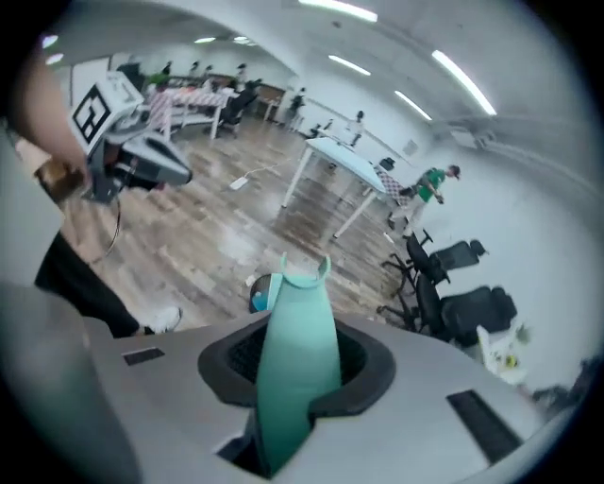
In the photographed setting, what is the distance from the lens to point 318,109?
4.087 meters

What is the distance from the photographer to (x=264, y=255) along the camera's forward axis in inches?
43.25

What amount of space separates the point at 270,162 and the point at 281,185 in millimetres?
693

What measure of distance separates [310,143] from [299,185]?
39.26 inches

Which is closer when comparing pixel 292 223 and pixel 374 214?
pixel 292 223

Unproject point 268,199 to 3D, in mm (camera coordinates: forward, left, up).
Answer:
(1541, 353, 448)

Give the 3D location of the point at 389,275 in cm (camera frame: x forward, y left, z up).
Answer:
(161.2, -113.6, -45.3)

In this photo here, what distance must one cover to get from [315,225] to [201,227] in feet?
3.754

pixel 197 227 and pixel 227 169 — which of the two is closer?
pixel 197 227

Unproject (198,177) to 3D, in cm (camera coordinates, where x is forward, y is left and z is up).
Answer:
(128.6, 110.4, 68.3)

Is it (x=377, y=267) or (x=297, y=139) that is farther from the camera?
(x=297, y=139)

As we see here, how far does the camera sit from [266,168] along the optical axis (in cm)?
196.4

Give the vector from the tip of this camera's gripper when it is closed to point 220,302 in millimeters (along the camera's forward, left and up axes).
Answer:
(654, 477, -324)

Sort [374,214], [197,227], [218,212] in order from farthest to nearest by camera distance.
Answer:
[374,214] → [218,212] → [197,227]

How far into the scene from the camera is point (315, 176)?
2565 mm

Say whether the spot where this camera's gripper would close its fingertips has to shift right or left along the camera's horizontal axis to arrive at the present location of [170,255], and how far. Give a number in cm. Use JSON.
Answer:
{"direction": "left", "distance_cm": 86.8}

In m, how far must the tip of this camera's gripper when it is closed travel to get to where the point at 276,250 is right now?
1.085

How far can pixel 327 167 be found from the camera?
10.822 ft

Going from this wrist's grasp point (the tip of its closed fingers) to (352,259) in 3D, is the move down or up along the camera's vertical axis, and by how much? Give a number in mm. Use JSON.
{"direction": "down", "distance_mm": 163}

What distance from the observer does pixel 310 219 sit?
5.386ft

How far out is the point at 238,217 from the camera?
1.210 m

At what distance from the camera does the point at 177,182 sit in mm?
155

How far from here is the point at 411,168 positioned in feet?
13.804

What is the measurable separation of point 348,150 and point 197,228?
2006 mm

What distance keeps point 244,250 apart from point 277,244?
0.292 m

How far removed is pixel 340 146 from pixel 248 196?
4.401 feet

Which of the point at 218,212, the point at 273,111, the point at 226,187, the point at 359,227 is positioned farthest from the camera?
the point at 273,111
